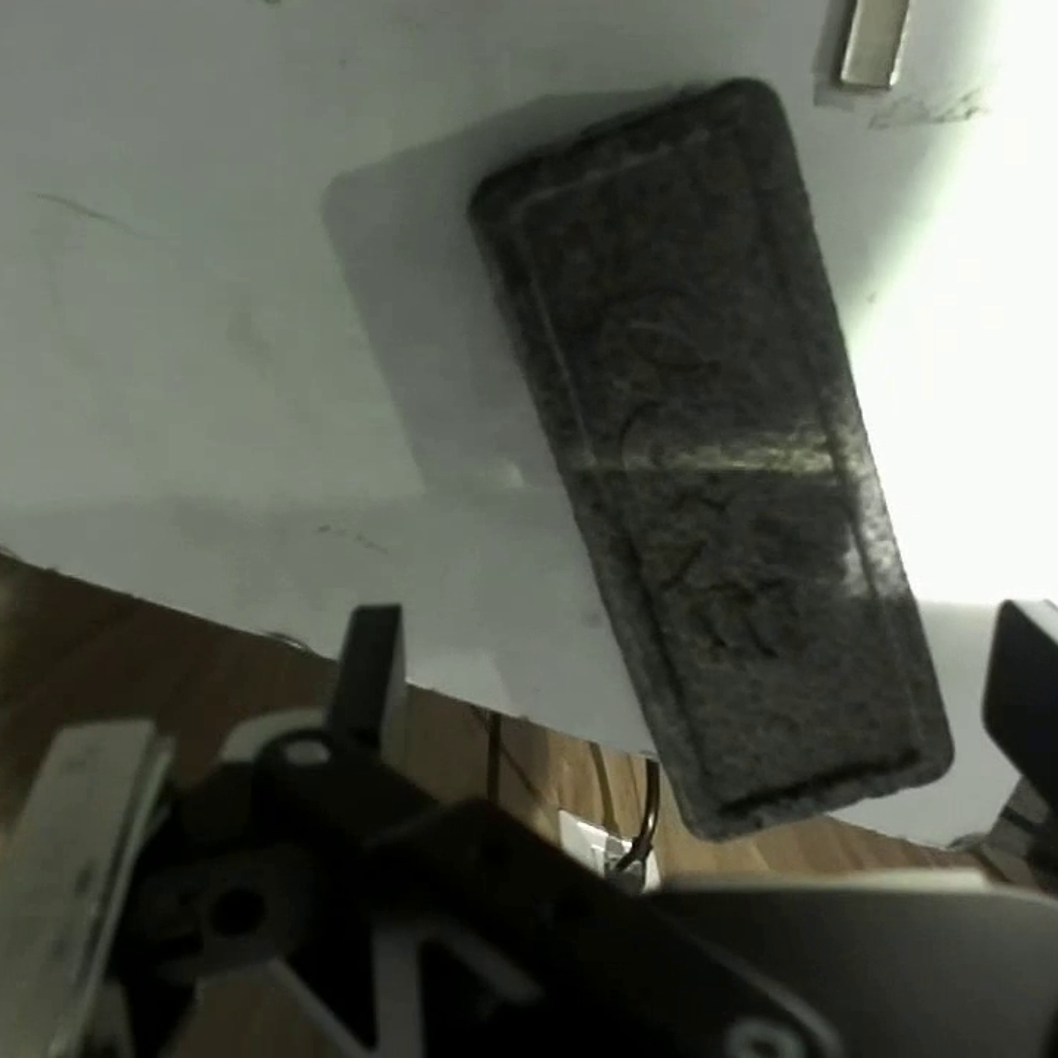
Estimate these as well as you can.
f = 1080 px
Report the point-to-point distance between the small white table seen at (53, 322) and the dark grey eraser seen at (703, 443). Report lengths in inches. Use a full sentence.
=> Measured point to point, the small white table and the dark grey eraser are 5.0 inches apart.
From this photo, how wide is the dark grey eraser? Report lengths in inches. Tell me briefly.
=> Edge to edge, the dark grey eraser spans 2.2 inches.
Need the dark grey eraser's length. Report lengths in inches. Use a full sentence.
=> At its longest, the dark grey eraser measures roughly 5.3 inches.
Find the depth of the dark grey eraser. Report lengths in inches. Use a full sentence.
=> The depth at the dark grey eraser is 7.7 inches.
